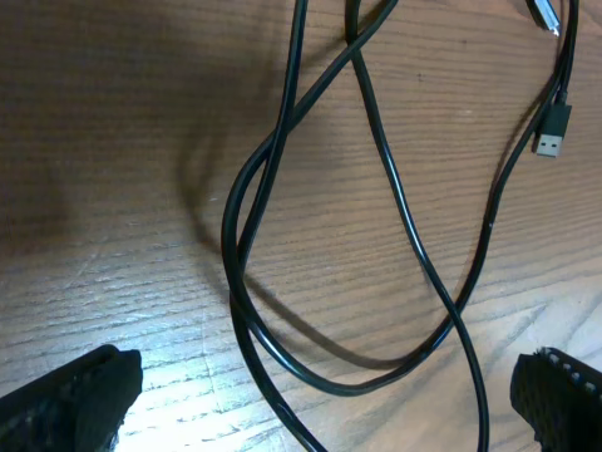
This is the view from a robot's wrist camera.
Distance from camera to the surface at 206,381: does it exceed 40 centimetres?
No

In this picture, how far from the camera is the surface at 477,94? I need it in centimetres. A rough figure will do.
21 centimetres

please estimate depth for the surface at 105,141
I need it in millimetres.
133 millimetres

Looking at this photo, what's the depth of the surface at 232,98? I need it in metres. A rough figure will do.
0.15 metres

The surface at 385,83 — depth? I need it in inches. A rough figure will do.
7 inches

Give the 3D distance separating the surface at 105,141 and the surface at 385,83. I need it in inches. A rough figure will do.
5 inches

